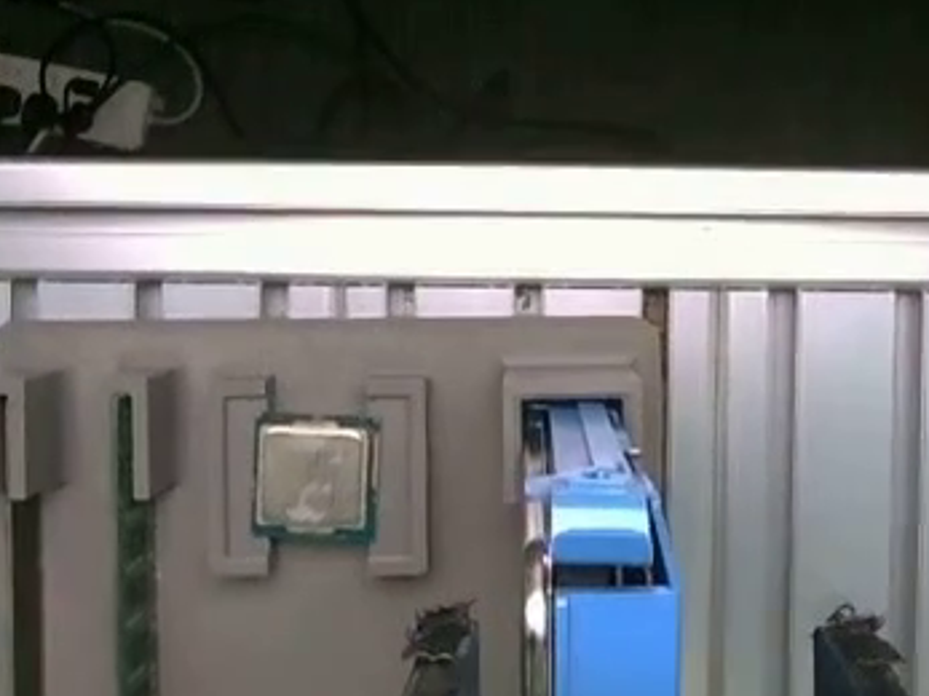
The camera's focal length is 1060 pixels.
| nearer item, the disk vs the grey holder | The disk. |
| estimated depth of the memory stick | 12.0 inches. |
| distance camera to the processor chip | 12.2 inches. |
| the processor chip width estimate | 1.4 inches. |
